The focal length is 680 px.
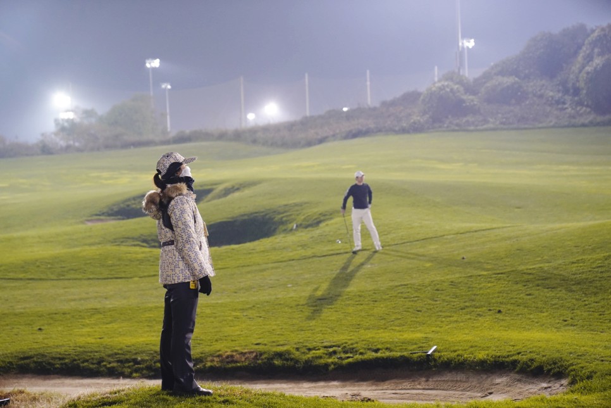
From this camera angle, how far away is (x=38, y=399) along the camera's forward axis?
37.3ft

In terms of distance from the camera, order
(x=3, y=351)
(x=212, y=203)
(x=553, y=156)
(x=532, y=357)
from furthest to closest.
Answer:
(x=553, y=156), (x=212, y=203), (x=3, y=351), (x=532, y=357)

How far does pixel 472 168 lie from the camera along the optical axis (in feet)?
178

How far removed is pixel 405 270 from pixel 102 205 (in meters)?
26.9

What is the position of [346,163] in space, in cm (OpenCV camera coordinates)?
(361, -356, 5953)

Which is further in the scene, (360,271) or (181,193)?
(360,271)

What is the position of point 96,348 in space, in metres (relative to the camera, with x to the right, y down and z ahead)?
(-4.82, 3.32, 15.76)

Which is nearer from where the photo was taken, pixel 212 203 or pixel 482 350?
pixel 482 350

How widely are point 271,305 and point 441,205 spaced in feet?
57.2

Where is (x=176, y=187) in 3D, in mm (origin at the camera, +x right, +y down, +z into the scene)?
(-1772, -222, 9398)

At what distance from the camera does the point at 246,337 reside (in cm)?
1599

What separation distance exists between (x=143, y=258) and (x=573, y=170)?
35.3m

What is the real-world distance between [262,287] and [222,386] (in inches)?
403

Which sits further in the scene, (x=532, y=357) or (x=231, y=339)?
(x=231, y=339)

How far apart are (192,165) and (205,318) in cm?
5370

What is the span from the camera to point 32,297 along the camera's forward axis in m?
21.7

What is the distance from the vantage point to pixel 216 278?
23156 mm

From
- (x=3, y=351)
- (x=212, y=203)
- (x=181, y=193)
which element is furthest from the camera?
(x=212, y=203)

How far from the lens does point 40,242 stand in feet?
104

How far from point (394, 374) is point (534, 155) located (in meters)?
51.9

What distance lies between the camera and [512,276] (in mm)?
19141

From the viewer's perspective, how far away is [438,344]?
1411cm

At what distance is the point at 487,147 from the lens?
68.3m
